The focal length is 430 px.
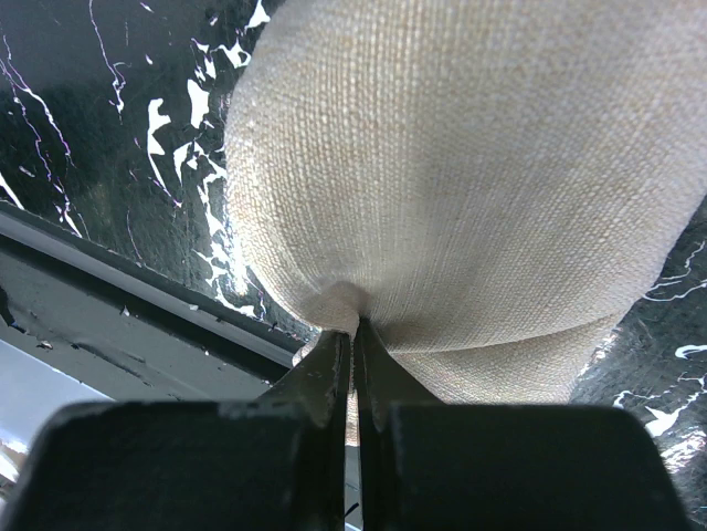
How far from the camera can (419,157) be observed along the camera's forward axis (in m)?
0.085

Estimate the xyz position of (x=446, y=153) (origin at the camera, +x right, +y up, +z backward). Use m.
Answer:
(0.017, 0.023, -0.085)

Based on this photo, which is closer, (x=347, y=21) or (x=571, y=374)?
(x=347, y=21)

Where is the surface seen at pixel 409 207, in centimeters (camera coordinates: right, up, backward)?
(1.1, 1.4, -9.4)

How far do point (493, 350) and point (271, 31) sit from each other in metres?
0.095

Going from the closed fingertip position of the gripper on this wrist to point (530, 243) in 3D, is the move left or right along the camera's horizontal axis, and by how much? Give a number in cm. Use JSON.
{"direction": "right", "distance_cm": 4.1}

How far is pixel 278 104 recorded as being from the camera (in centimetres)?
8.2

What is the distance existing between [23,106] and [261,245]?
0.128 meters

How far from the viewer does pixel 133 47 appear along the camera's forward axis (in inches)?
4.82

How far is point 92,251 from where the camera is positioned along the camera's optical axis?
0.689 ft

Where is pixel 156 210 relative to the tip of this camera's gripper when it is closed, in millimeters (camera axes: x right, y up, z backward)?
(-75, 42, -15)

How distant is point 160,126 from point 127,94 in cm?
1.3

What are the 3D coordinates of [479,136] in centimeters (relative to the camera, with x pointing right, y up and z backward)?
(2.3, 2.5, -8.2)

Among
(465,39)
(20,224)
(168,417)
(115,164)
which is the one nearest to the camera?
(168,417)

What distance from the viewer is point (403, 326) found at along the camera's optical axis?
122mm

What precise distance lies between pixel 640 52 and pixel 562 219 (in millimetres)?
33

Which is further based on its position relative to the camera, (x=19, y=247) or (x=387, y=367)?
(x=19, y=247)

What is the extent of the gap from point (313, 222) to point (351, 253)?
0.043 ft

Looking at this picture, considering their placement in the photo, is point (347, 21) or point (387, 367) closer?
point (347, 21)

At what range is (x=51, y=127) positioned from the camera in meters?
0.159

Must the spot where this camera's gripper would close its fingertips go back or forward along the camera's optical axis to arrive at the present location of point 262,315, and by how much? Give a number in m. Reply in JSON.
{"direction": "forward", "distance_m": 0.031}

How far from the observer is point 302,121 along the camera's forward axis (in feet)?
0.269

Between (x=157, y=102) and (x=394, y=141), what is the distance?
88 millimetres

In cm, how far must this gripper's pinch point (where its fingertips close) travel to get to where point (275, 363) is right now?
7.5

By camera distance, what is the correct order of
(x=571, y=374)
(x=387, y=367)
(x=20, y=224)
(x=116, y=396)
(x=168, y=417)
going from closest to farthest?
(x=168, y=417) < (x=387, y=367) < (x=571, y=374) < (x=20, y=224) < (x=116, y=396)

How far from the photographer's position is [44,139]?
16.5 centimetres

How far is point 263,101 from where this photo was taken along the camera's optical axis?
0.083 metres
